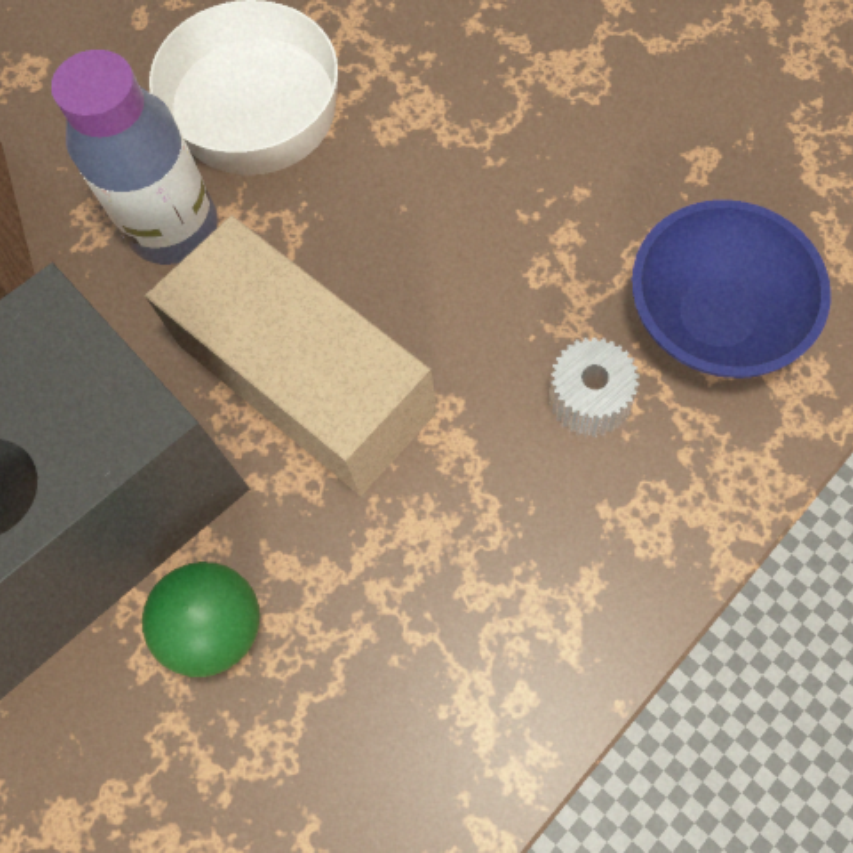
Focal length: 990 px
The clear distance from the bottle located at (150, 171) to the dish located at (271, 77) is 0.9 centimeters.
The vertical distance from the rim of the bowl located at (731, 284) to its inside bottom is 2.5 centimeters.
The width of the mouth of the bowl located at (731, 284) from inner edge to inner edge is 7.6 centimeters.
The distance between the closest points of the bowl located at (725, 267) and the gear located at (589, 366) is 1.2 centimeters.
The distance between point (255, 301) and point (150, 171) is 6.6 centimeters.
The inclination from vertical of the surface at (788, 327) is 43 deg.
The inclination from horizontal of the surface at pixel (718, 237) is 48 deg.
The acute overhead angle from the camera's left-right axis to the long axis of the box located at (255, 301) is 41 deg.
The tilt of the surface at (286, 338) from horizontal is 0 deg.
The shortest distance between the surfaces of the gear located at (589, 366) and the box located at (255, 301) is 4.8 centimeters.
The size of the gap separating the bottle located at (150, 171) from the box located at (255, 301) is 2.7 centimeters.
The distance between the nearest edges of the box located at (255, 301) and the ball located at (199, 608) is 5.5 centimeters.
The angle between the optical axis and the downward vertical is 21 deg.
